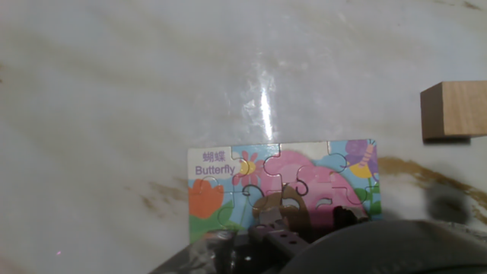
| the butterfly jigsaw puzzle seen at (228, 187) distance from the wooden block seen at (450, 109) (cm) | 13.6 |
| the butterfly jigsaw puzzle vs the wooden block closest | wooden block |
